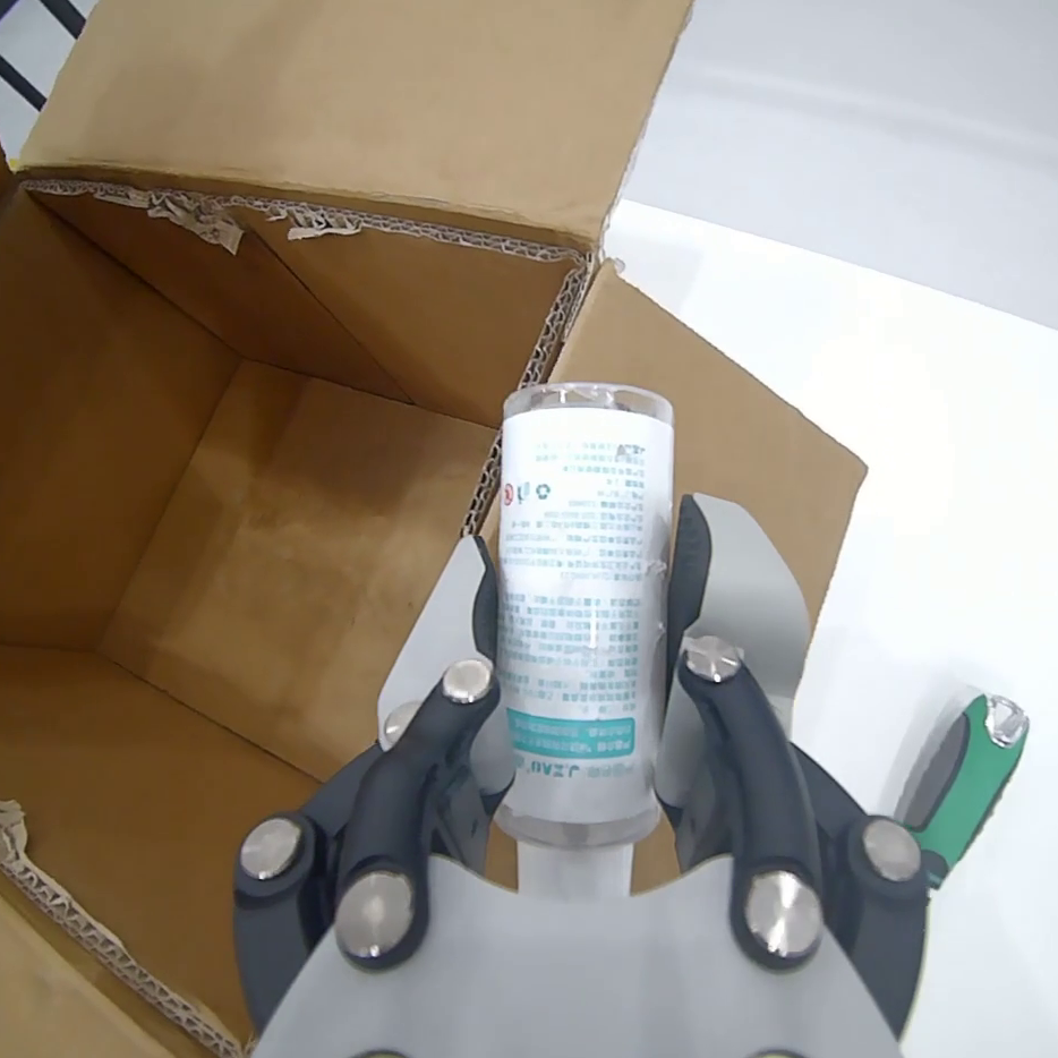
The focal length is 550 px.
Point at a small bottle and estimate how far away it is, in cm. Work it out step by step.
Position in the image: (583, 497)
Edges: (583, 846), (586, 383)
Size in pixels = √((586 - 583)² + (846 - 383)²) = 463 px
Physical size ≈ 8.8 cm
Distance = focal length · physical size / size in pixels = 550 · 8.8 / 463 = 10.5 cm
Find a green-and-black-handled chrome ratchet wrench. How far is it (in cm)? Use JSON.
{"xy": [962, 784], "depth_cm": 21.7}
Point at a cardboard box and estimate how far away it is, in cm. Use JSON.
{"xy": [211, 365], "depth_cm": 35.1}
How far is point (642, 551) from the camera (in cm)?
10.3
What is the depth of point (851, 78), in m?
1.138
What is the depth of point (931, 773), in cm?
23.7
